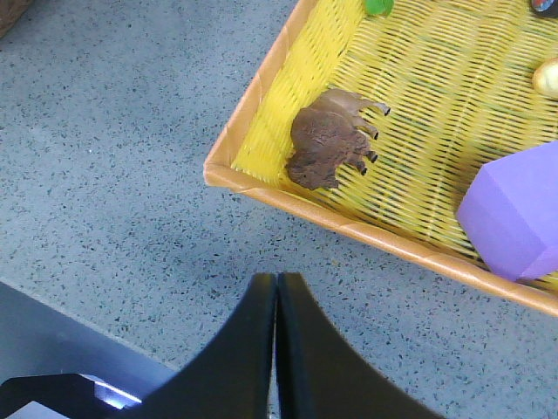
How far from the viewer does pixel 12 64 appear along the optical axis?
34.9cm

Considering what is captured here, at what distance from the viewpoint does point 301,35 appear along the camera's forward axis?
0.939ft

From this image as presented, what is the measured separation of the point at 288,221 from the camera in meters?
0.30

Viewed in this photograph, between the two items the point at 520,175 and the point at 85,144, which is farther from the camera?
the point at 85,144

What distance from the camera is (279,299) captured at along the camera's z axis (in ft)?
0.32

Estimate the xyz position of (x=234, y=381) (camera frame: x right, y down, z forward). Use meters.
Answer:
(-0.006, 0.028, 0.066)

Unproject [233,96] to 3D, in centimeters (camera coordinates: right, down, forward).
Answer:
(-3.5, -8.3, 34.8)

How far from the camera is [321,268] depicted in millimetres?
287

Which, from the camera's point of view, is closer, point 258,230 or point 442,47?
point 258,230

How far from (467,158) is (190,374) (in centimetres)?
30.1

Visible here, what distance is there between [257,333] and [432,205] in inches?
9.77

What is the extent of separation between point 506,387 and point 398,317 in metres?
0.07

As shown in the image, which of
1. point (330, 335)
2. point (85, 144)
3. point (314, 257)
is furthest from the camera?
point (85, 144)

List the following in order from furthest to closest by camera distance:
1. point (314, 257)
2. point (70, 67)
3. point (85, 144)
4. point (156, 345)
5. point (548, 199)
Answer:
1. point (70, 67)
2. point (85, 144)
3. point (314, 257)
4. point (156, 345)
5. point (548, 199)

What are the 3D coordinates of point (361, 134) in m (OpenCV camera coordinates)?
(0.058, -0.044, 0.291)

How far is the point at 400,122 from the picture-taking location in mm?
332

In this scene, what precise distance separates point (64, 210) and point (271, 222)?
14.6cm

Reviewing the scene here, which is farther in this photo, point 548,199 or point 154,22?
point 154,22

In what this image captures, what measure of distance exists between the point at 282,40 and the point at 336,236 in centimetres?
13.4

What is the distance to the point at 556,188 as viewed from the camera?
24.4 cm

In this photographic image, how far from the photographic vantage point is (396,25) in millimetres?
374

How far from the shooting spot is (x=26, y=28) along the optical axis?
36.4cm

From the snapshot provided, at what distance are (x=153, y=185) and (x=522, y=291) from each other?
240 mm
